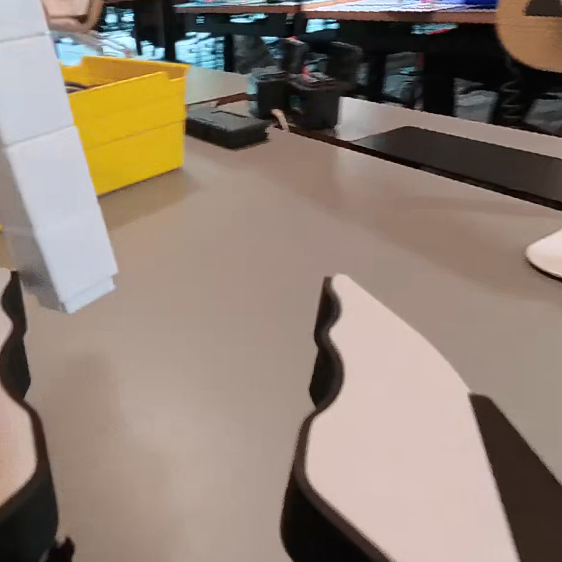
- deeper of point (127, 546) and point (80, 256): point (127, 546)
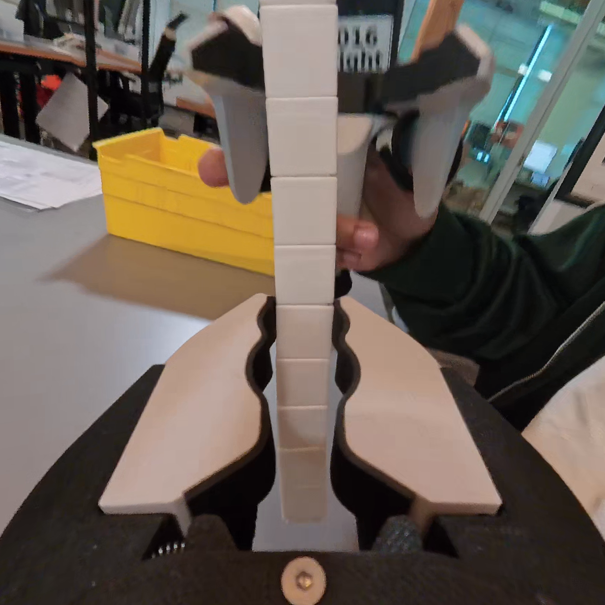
- deeper of point (397, 4) and point (253, 205): point (253, 205)
